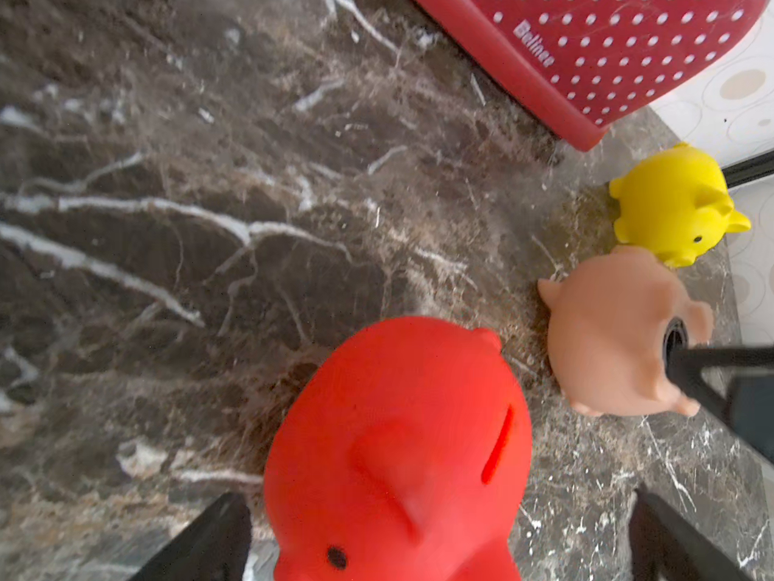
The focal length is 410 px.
Which way does the yellow piggy bank at (681, 212) slide in the picture if it's pulled away from the red piggy bank at (397, 469), right or left?
(A) right
(B) left
A
If a wiper moved rightward across the whole photo, which would it pass later, the red piggy bank at (397, 469) or the peach piggy bank at (624, 313)?
(A) the peach piggy bank
(B) the red piggy bank
A
If someone said the peach piggy bank at (624, 313) is farther from the camera than the red piggy bank at (397, 469), would they be right or wrong?
(A) right
(B) wrong
A
Treating the picture as a map oriented with south at the top, which is further south: the peach piggy bank at (624, 313) or the yellow piggy bank at (681, 212)?
(A) the yellow piggy bank
(B) the peach piggy bank
A
If the photo were rotated 90 degrees clockwise, which would be further left: the yellow piggy bank at (681, 212) or the peach piggy bank at (624, 313)?
(A) the peach piggy bank
(B) the yellow piggy bank
A
With one ping from a sonar on the camera, would it pick up the echo off the red piggy bank at (397, 469) before the one off the peach piggy bank at (624, 313)?
(A) yes
(B) no
A
